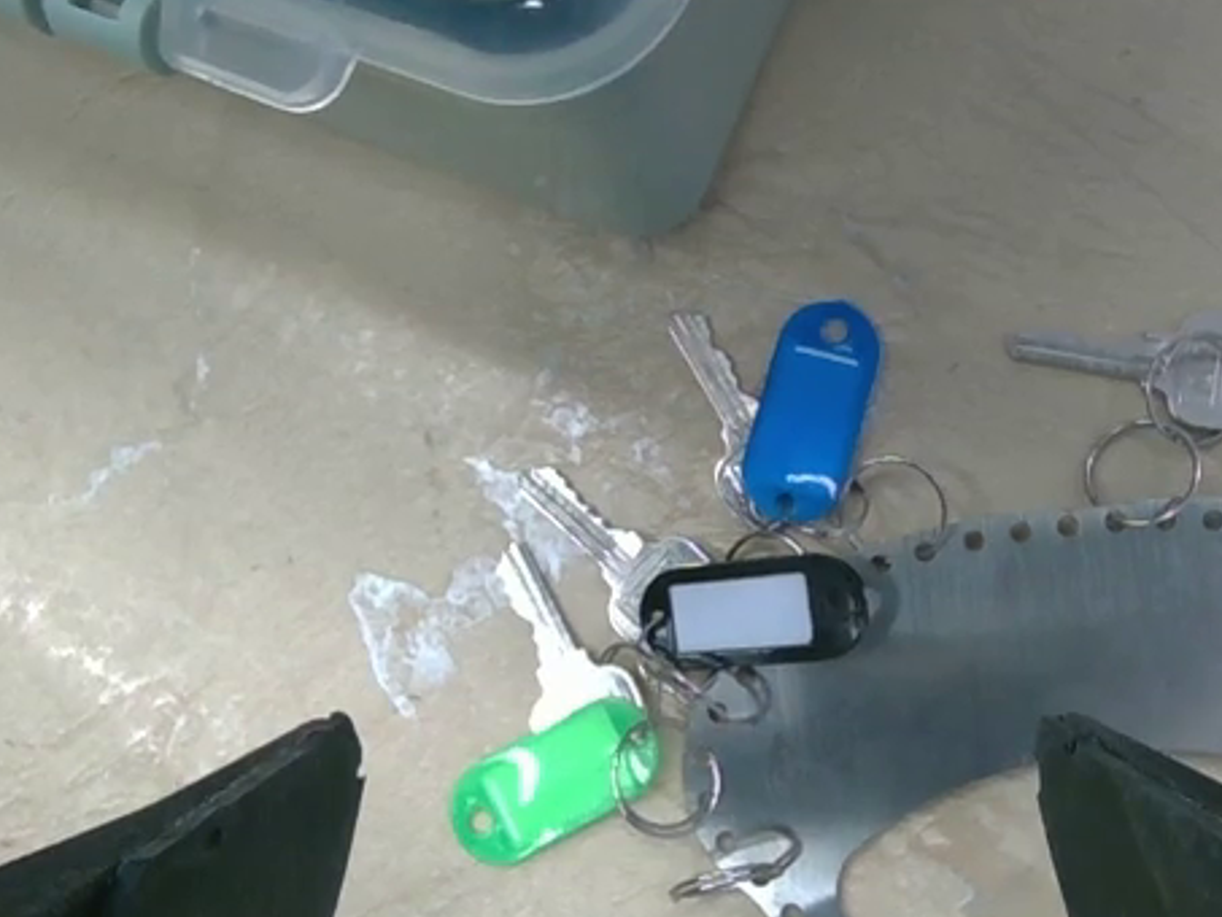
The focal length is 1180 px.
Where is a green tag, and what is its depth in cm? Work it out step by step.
Location: (535, 794)
Opposite edges: (529, 737), (579, 830)
Size in the image = √((579 - 529)² + (830 - 737)²) = 106 px
Real size ≈ 2.2 cm
Depth = focal length × real size / size in the image = 1180 × 2.2 / 106 = 24.5 cm
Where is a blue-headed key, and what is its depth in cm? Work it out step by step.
Location: (821, 376)
Opposite edges: (783, 522), (841, 303)
Size in the image = √((841 - 783)² + (522 - 303)²) = 227 px
Real size ≈ 4.9 cm
Depth = focal length × real size / size in the image = 1180 × 4.9 / 227 = 25.5 cm
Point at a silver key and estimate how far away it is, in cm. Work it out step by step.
Location: (629, 559)
Opposite edges: (528, 473), (648, 581)
Size in the image = √((648 - 528)² + (581 - 473)²) = 161 px
Real size ≈ 3.6 cm
Depth = focal length × real size / size in the image = 1180 × 3.6 / 161 = 26.4 cm
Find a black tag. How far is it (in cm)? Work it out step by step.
Location: (764, 610)
Opposite edges: (643, 620), (866, 604)
Size in the image = √((866 - 643)² + (620 - 604)²) = 224 px
Real size ≈ 4.8 cm
Depth = focal length × real size / size in the image = 1180 × 4.8 / 224 = 25.3 cm
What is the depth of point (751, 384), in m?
0.26
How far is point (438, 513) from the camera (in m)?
0.26
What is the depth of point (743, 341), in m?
0.26
